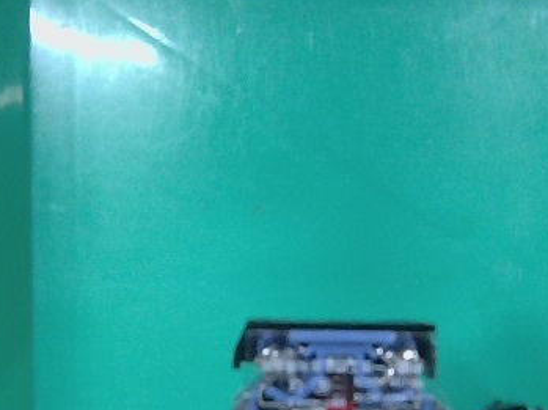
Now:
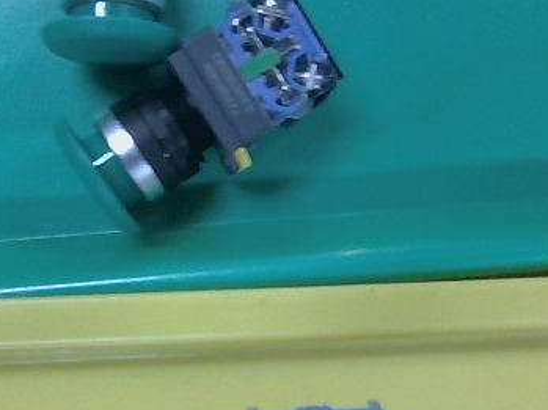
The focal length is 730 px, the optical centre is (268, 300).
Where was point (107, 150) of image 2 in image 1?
out of view
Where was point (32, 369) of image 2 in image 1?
out of view
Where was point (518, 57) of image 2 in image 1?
out of view
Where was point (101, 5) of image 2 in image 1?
out of view
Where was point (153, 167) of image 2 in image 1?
out of view
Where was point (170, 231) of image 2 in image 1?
out of view
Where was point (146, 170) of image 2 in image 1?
out of view
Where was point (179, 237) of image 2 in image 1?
out of view
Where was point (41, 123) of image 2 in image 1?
out of view
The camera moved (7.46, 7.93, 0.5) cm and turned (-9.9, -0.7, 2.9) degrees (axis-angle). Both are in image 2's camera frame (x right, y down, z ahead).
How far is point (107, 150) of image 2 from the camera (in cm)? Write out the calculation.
Same point in image 1: out of view, so can't triangulate
Depth ≈ 20.0 cm
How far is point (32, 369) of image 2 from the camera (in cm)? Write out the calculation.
Same point in image 1: out of view, so can't triangulate
Depth ≈ 23.8 cm
